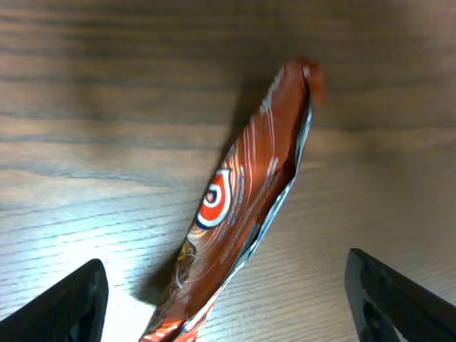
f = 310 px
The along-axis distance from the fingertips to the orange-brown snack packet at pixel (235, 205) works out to 2.8 inches.
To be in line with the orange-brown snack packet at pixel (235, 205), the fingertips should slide 0.3 inches to the right.
